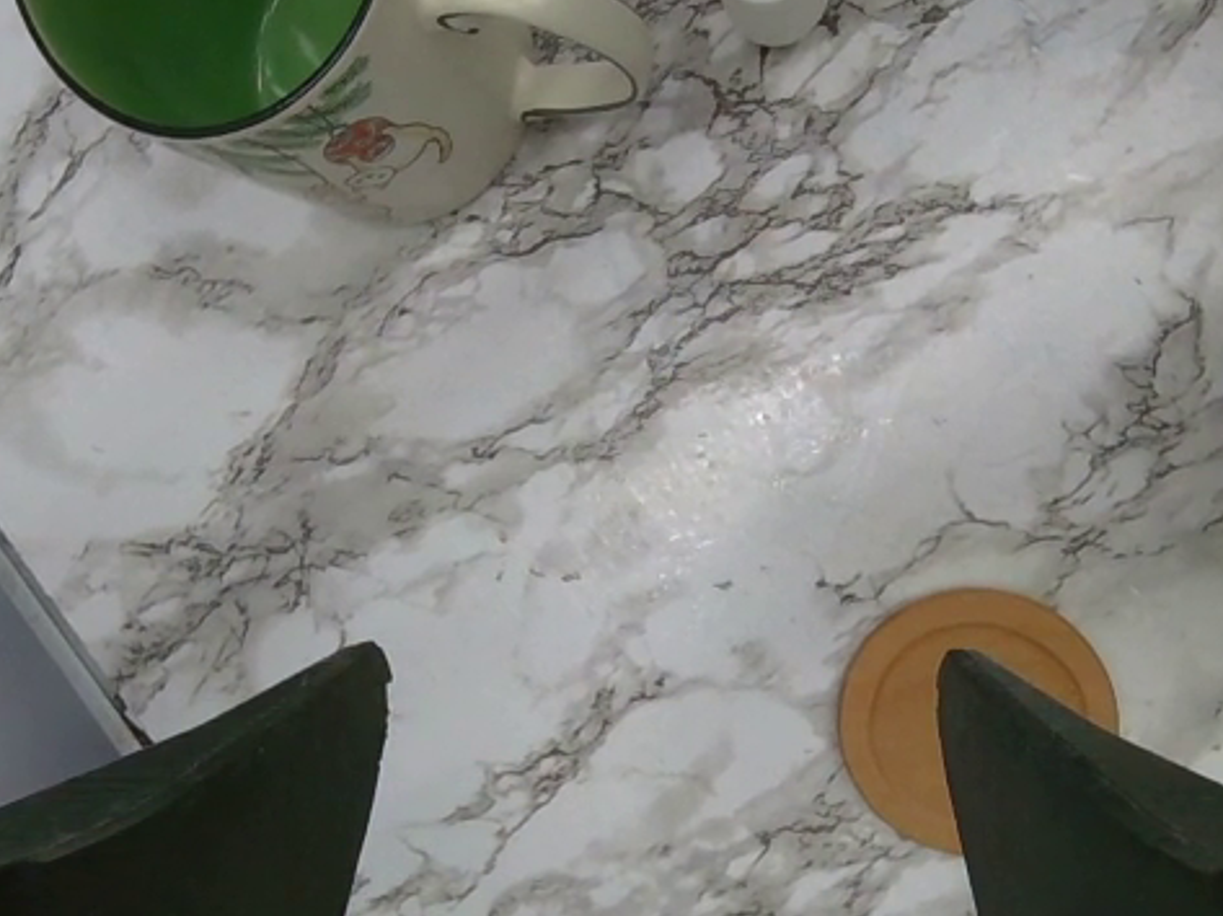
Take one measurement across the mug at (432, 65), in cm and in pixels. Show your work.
True span ≈ 15.0 cm
Endpoints: (53, 65), (650, 65)
Span in pixels = 650 - 53 = 597 px
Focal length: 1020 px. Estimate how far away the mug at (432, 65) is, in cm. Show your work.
Distance from the camera = focal length · true span / span in pixels = 1020 · 15.0 / 597 = 25.6 cm
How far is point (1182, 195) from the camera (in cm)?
31.2
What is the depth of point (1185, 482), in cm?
32.1
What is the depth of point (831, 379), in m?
0.335
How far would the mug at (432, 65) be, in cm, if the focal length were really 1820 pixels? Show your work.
Distance from the camera = focal length · true span / span in pixels = 1820 · 15.0 / 597 = 45.7 cm
